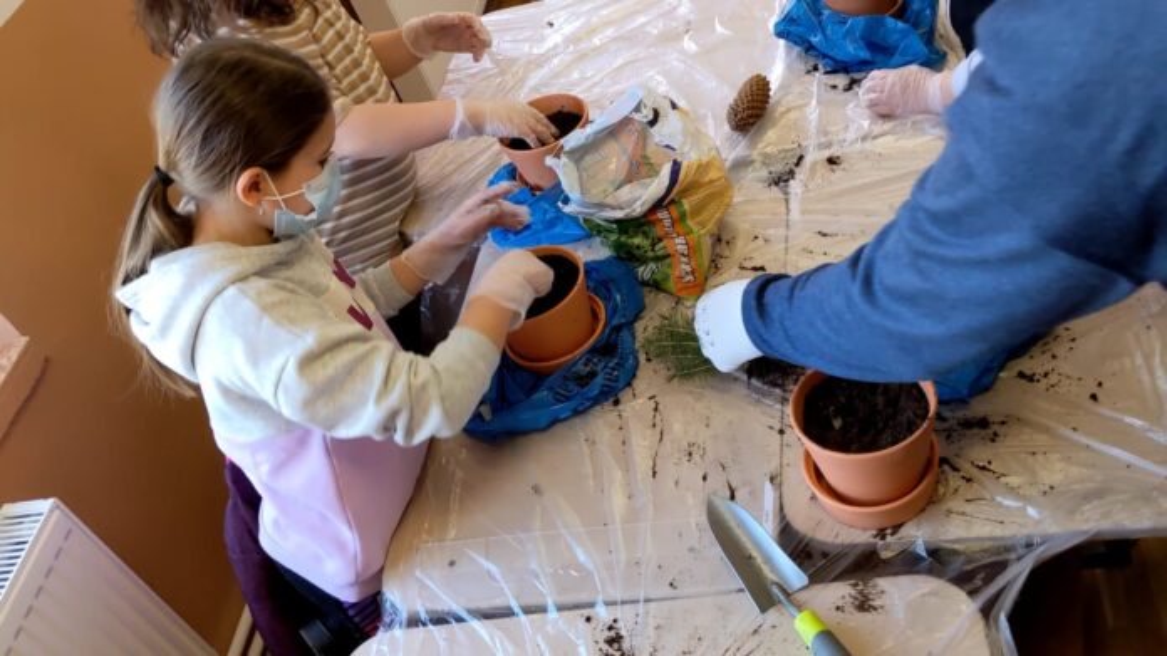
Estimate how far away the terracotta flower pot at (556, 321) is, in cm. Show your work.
Opposite edges: (548, 246), (548, 373)
Physical span ≈ 14.1 cm
Apparent span = 373 − 246 = 127 px
Focal length ≈ 920 px
Distance from the camera = focal length × physical span / apparent span = 920 × 14.1 / 127 = 102.1 cm
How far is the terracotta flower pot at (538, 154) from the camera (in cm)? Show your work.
Opposite edges: (568, 93), (522, 184)
Physical span ≈ 13.4 cm
Apparent span = √((568 − 522)² + (184 − 93)²) = 102 px
Distance from the camera = focal length × physical span / apparent span = 920 × 13.4 / 102 = 120.9 cm
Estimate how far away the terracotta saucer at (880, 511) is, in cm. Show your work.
Opposite edges: (807, 484), (939, 472)
Physical span ≈ 11.4 cm
Apparent span = √((939 − 807)² + (484 − 472)²) = 133 px
Distance from the camera = focal length × physical span / apparent span = 920 × 11.4 / 133 = 78.9 cm
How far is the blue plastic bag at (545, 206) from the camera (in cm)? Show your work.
Opposite edges: (488, 234), (592, 234)
Physical span ≈ 13.4 cm
Apparent span = 592 − 488 = 104 px
Distance from the camera = focal length × physical span / apparent span = 920 × 13.4 / 104 = 118.5 cm
